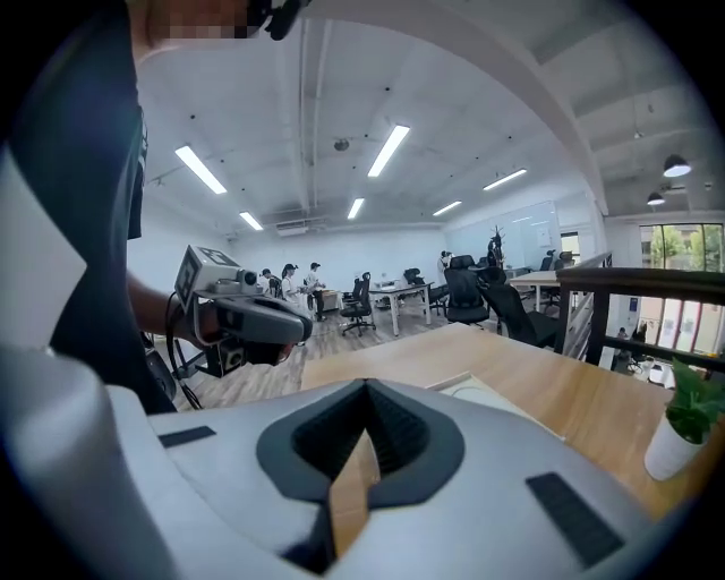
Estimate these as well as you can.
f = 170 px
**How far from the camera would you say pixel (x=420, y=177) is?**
The depth is 4163 millimeters.

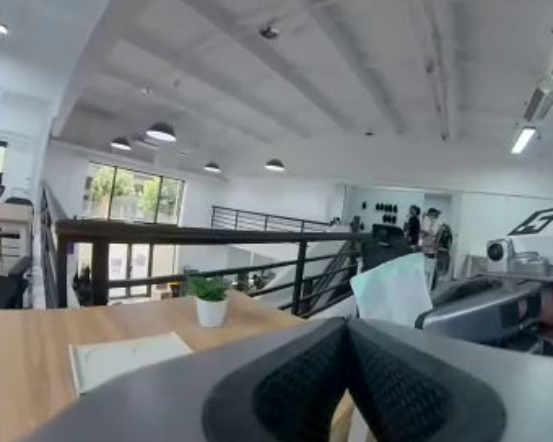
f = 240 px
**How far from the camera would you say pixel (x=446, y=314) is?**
The depth is 140 millimeters.

